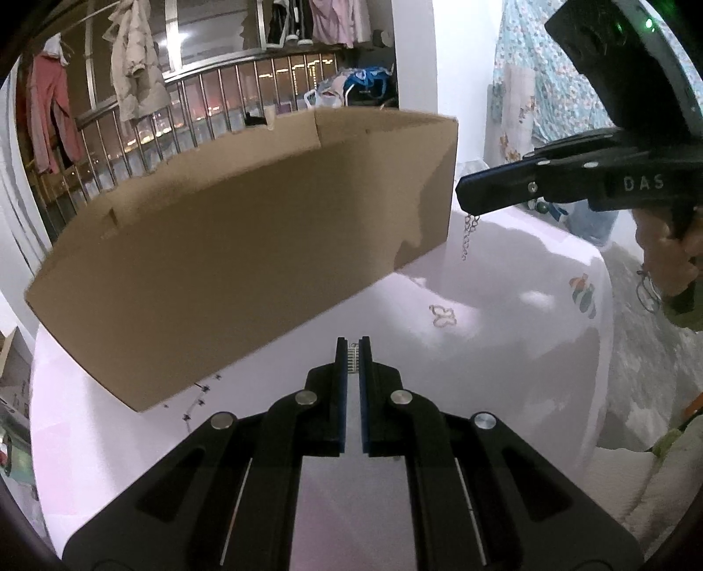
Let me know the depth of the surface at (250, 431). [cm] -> 6.7cm
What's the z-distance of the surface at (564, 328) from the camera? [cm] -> 15.5cm
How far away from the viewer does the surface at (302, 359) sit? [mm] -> 162mm
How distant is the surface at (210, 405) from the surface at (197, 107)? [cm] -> 225.1cm
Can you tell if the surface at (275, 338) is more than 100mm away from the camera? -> yes
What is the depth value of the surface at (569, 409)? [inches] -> 4.4in
